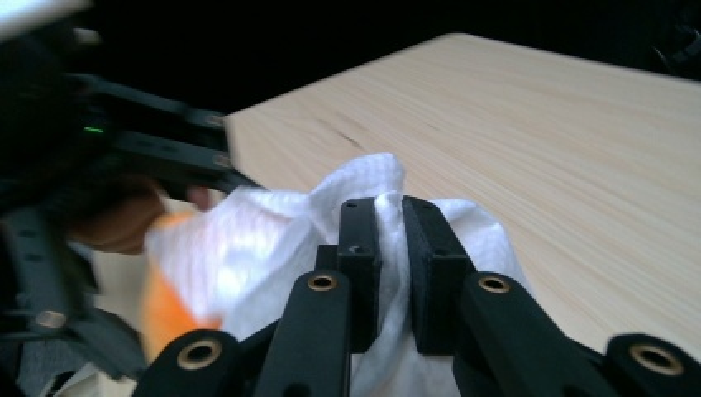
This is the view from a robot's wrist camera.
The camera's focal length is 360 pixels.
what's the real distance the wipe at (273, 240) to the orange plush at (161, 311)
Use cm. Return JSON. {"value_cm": 3.8}
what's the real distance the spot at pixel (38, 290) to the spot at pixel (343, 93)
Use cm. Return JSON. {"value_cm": 43.0}
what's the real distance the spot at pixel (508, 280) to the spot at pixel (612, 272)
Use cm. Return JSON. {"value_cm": 20.9}
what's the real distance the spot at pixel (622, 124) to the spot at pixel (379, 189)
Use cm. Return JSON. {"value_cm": 34.4}
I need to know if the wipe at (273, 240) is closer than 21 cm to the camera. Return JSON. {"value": true}
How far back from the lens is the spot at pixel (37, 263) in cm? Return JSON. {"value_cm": 12.5}
